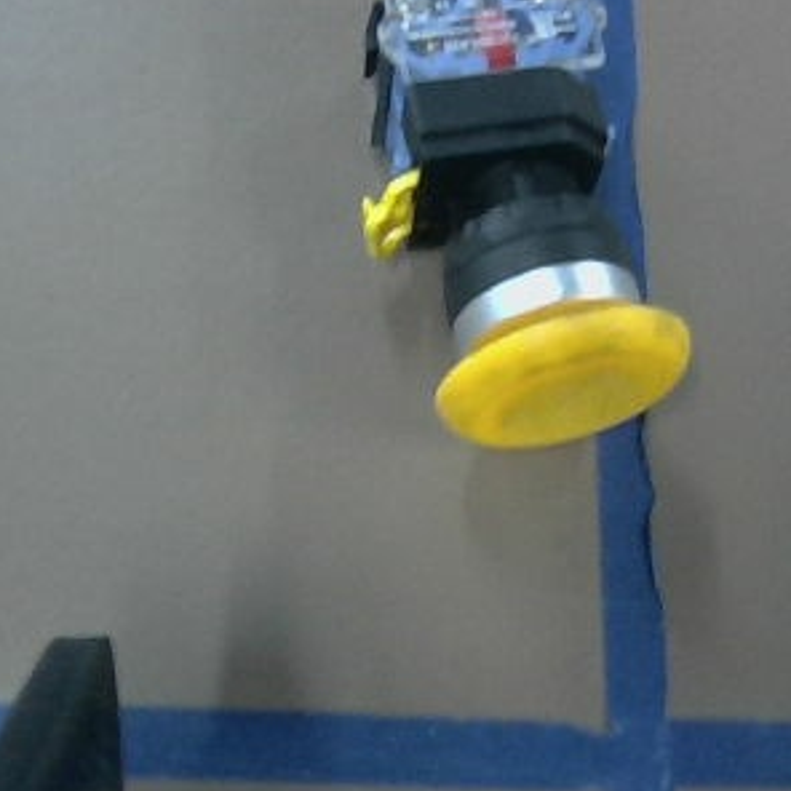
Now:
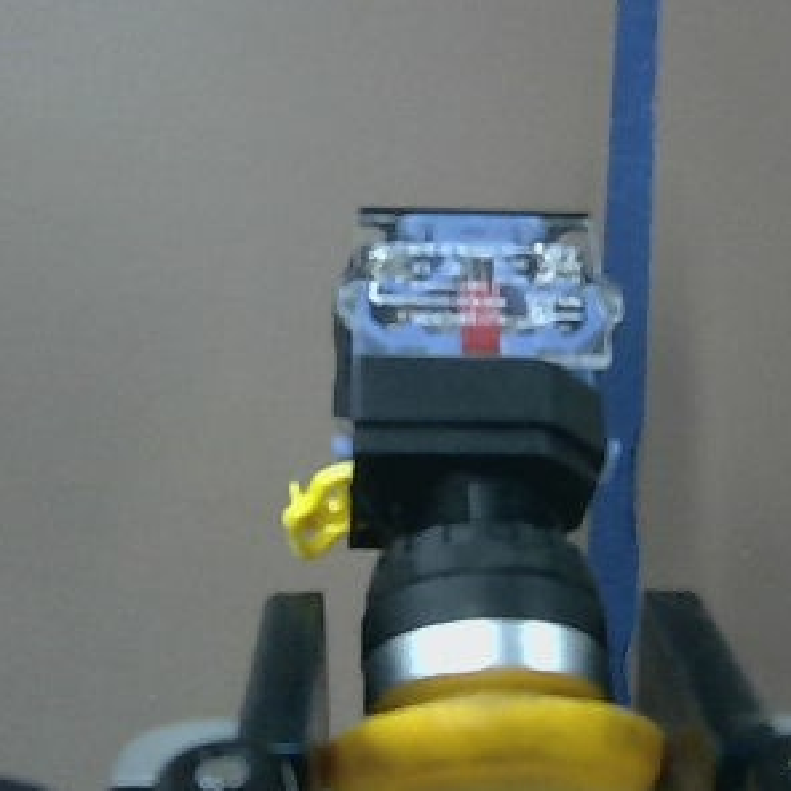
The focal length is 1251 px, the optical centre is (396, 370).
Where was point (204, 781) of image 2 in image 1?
on the gripper
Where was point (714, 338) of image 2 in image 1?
[698, 20]
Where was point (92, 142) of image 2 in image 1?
out of view
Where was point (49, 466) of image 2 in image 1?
out of view
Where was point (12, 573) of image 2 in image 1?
out of view
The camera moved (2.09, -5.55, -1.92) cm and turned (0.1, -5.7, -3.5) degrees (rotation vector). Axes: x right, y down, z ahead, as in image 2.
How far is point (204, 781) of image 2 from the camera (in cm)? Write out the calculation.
Same point in image 1: it moves with the camera, so can't triangulate
Depth by eye ≈ 11.0 cm
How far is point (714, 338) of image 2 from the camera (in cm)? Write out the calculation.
Same point in image 1: (698, 20)
Lens distortion: small
Without the rotation = (698, 20) rotated by (-0.1, 5.7, 3.5) degrees = (855, 35)
Shift in y = 35 − 338 = -303 px
Pixels from centre = 35 − 370 = -335 px
Depth = (focal length × move down − pixels from centre × move ahead) ÷ shift = (1251 × (-5.55) − (-335) × (-1.92)) ÷ (-303) = (-6943.05 − 643.2) ÷ (-303) = -7586.25 ÷ (-303) = 25.0 cm
